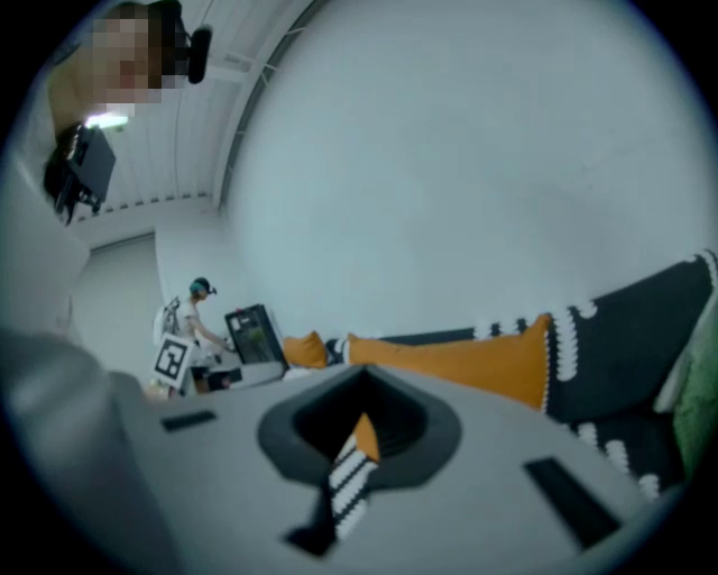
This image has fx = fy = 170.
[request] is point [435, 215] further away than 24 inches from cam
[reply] No.
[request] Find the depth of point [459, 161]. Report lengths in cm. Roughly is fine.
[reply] 35 centimeters.
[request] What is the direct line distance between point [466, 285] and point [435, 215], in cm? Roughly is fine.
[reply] 21 centimeters.
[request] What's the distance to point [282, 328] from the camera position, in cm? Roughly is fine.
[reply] 139 centimeters.
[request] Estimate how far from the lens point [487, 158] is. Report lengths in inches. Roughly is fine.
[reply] 12 inches.
